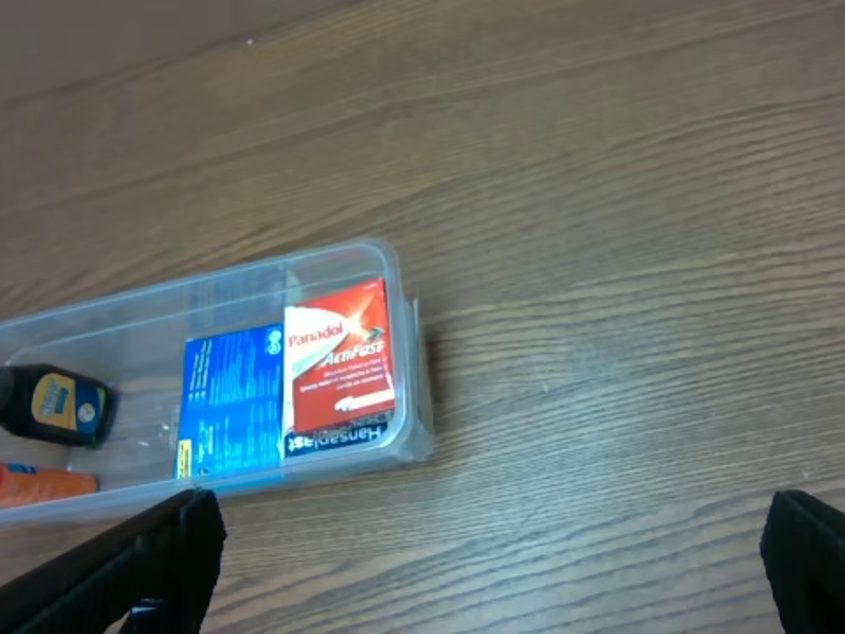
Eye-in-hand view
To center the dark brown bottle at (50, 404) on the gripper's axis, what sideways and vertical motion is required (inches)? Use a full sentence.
In the gripper's frame, pointing the fingers straight at the dark brown bottle at (50, 404) calls for a shift of 12.2 inches left and 6.1 inches down.
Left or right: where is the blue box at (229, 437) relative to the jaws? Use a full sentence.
Aligning the TCP with the blue box at (229, 437) requires a shift to the left.
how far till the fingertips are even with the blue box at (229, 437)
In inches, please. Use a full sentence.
Only counting the approach direction, the blue box at (229, 437) is forward of the fingertip plane by 9.8 inches.
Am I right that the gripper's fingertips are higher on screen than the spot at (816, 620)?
Yes.
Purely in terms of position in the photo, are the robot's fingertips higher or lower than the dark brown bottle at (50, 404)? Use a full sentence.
The robot's fingertips are lower in the photo.
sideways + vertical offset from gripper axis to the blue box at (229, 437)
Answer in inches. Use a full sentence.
To center the blue box at (229, 437) on the tool axis, the gripper moves 7.0 inches left and 6.6 inches down.
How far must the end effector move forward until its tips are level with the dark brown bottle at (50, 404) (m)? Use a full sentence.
Projected onto the approach axis, the distance from the fingertips to the dark brown bottle at (50, 404) comes to 0.266 meters.
